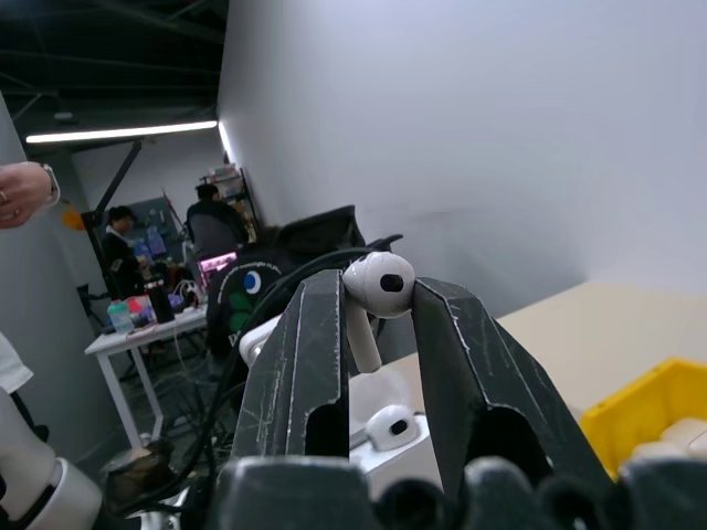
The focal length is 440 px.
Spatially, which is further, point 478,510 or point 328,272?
point 328,272

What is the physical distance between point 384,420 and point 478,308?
141 mm

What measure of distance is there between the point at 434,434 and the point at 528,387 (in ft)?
0.08

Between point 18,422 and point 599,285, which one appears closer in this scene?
point 18,422

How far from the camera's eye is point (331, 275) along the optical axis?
0.10 m

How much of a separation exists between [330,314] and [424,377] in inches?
1.15

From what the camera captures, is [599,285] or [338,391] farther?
[599,285]

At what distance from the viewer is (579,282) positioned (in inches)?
36.11

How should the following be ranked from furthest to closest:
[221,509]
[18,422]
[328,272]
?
[18,422] > [328,272] > [221,509]

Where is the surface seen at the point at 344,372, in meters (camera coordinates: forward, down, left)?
(0.063, 0.016, 0.001)

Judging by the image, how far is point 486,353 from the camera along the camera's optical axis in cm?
6.6

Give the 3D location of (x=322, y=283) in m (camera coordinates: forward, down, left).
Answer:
(0.090, 0.004, 0.005)

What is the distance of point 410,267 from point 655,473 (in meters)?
0.06

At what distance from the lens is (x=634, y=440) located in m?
0.40

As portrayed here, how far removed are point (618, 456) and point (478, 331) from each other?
420mm

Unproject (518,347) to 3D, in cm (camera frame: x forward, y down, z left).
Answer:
(6.8, 1.3, -2.7)

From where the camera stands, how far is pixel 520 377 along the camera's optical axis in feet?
0.21

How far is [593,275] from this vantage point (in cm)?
88.1

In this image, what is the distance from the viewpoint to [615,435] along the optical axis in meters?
0.39

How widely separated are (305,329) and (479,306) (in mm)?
31

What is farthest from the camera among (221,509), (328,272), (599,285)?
(599,285)

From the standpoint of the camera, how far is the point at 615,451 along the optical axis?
38.7 centimetres

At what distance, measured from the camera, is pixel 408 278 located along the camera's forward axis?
0.10 meters
